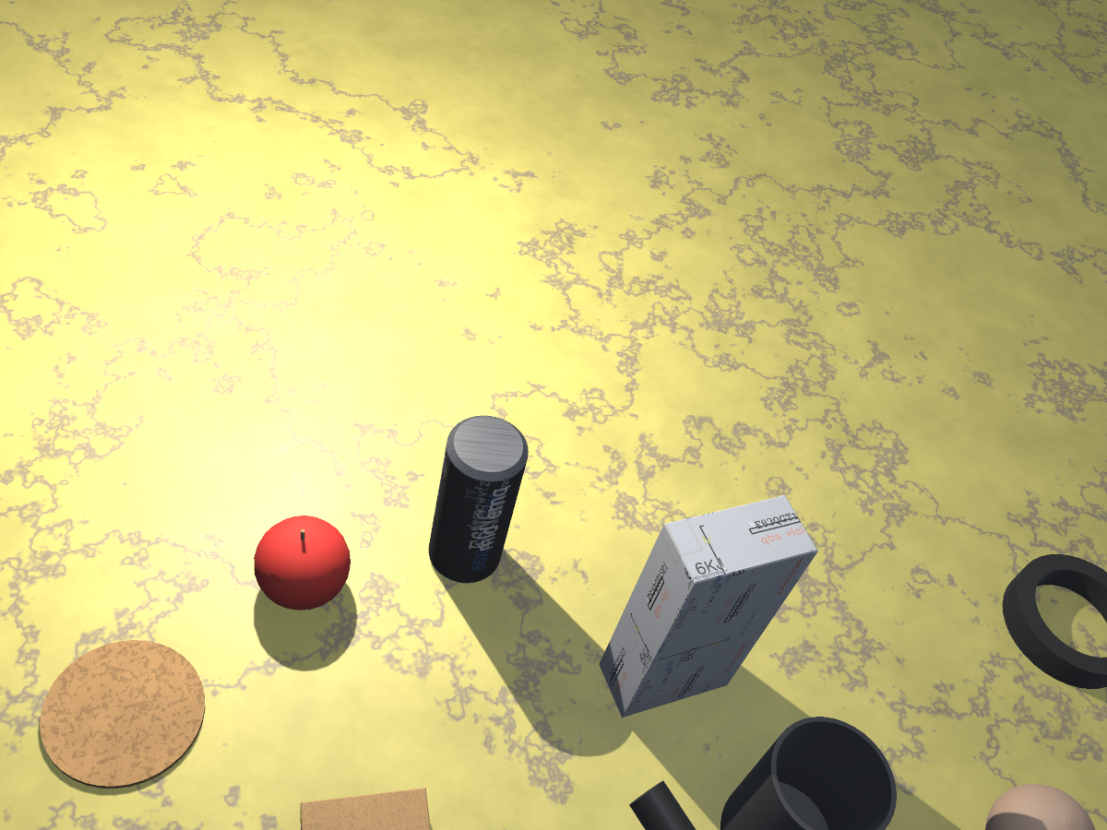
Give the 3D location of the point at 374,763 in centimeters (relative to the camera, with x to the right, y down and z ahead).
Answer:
(-11.4, 22.1, 69.6)

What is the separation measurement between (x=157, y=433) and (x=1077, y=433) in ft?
2.615

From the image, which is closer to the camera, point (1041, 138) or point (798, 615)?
point (798, 615)

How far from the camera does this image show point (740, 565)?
0.622m

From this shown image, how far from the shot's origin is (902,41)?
55.25 inches

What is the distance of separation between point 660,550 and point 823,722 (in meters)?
0.147

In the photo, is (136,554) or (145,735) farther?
(136,554)

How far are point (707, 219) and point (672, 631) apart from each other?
562mm

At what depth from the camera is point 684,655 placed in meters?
0.694

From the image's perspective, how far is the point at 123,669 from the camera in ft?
2.300

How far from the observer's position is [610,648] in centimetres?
74.3

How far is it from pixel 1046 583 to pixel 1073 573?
0.022 meters

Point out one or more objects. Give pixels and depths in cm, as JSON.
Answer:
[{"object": "coaster", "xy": [122, 714], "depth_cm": 68.3}, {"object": "can", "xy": [476, 497], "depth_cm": 70.4}]

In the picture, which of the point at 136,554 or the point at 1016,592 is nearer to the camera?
the point at 136,554

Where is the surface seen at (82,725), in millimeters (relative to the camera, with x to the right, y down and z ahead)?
(-289, 191, 674)

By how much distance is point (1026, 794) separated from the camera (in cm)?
70.3

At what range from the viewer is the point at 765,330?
3.331 ft

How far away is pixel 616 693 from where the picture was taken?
2.447 feet
